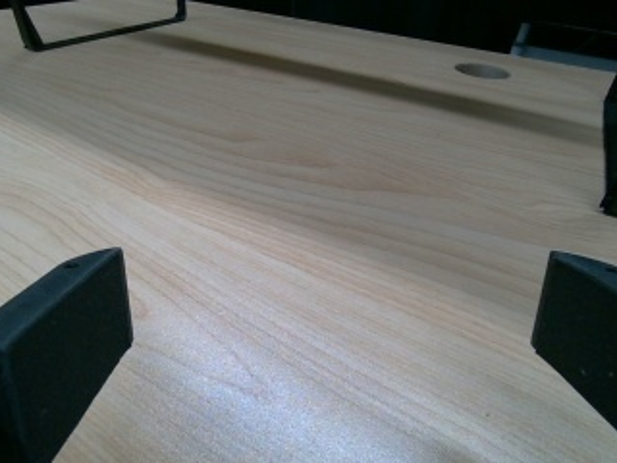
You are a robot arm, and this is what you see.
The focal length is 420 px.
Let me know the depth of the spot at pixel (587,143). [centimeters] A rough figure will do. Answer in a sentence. From the lens, the spot at pixel (587,143) is about 19 cm away.
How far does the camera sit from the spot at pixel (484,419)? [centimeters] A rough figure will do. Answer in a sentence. The z-distance from the camera to the spot at pixel (484,419) is 8 cm.
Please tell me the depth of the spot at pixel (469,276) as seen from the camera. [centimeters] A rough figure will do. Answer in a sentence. By my estimate, the spot at pixel (469,276) is 11 cm from the camera.
